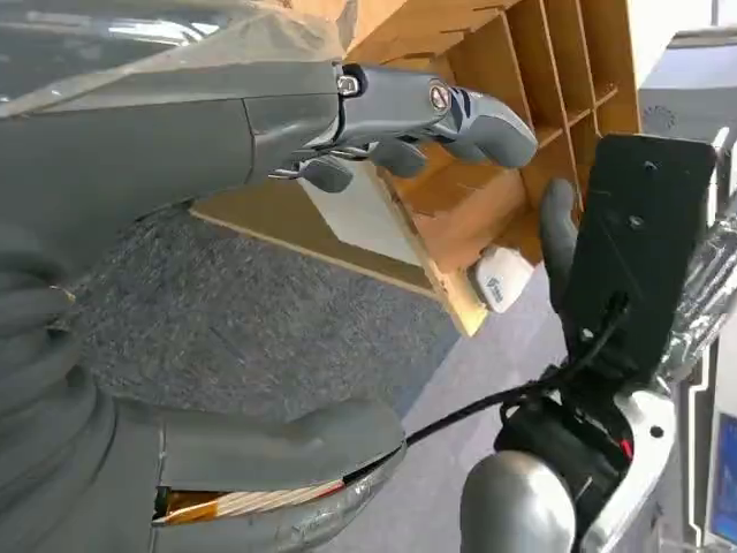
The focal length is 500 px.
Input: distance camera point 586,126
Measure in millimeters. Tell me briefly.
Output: Point 586,126 sits about 338 millimetres away.
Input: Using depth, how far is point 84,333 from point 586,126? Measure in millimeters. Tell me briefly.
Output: About 840 millimetres, straight-line.
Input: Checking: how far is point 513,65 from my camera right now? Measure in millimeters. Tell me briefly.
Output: Estimated at 292 millimetres.
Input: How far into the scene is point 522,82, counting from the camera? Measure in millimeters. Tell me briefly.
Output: Looks like 318 millimetres.
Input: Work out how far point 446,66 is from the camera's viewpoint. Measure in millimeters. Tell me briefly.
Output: The depth is 320 millimetres.
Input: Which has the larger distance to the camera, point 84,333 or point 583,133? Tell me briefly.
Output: The more distant is point 84,333.
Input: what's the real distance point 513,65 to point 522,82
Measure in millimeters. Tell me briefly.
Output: Best guess: 29 millimetres.
